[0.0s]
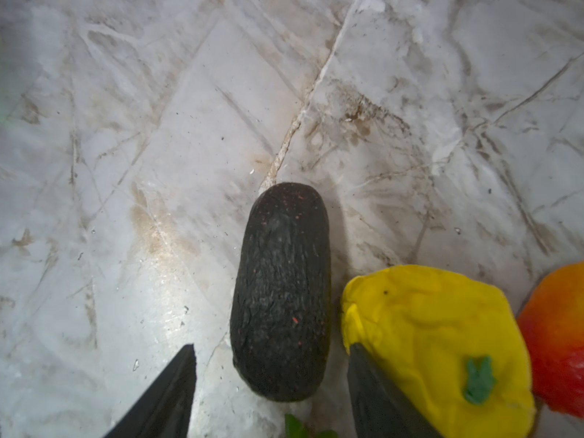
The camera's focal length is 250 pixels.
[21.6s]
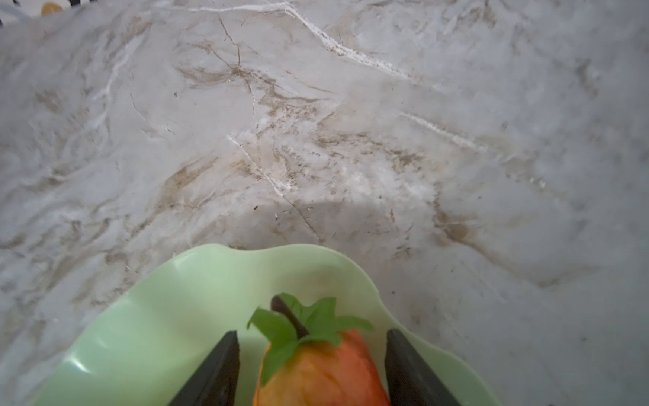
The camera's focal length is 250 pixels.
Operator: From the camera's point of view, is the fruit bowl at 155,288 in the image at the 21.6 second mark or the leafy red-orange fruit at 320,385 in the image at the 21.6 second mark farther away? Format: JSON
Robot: {"answer": "fruit bowl"}
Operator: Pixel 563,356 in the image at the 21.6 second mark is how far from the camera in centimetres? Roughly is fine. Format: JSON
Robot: {"answer_cm": 14}
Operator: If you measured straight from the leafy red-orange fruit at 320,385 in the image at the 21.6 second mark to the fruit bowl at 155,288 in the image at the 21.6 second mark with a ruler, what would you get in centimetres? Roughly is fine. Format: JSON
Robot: {"answer_cm": 10}
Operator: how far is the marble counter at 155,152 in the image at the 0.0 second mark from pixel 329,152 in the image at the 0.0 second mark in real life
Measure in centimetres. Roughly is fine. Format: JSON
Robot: {"answer_cm": 11}
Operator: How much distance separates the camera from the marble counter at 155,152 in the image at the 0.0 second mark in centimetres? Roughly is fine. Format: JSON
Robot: {"answer_cm": 15}
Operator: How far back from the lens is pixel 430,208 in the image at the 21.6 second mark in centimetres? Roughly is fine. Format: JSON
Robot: {"answer_cm": 18}
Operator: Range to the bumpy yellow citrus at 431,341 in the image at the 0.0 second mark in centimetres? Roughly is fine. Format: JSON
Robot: {"answer_cm": 9}
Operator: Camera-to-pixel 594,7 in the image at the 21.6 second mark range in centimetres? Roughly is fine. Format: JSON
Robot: {"answer_cm": 21}
